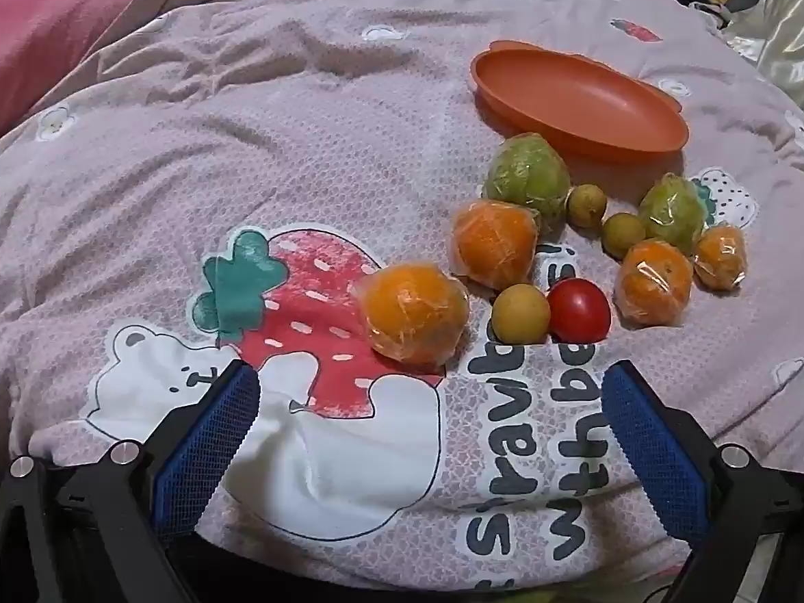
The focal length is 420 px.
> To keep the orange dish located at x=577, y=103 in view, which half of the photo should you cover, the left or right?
left
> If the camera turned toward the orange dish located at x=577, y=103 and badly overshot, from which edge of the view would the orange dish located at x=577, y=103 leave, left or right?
left
